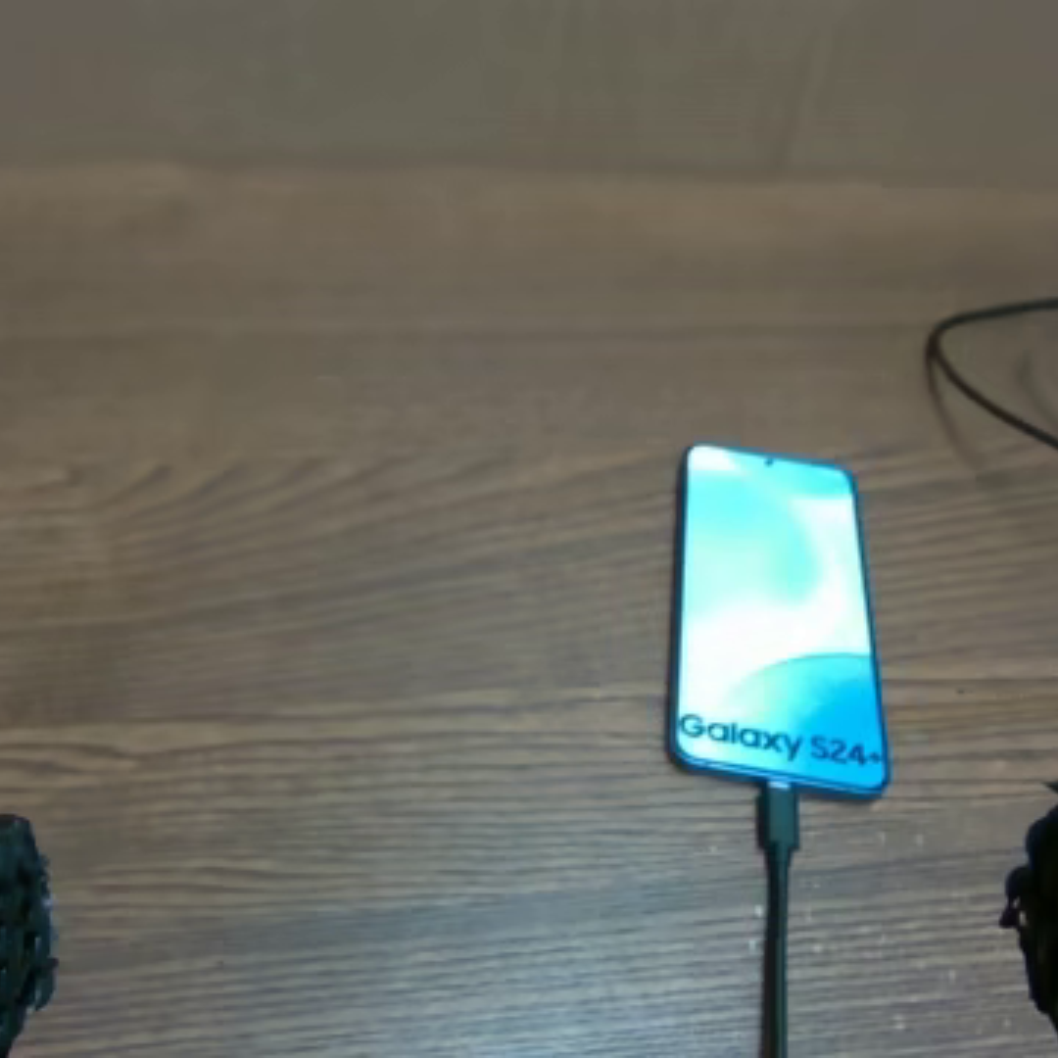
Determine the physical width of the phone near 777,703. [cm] 7.5 centimetres
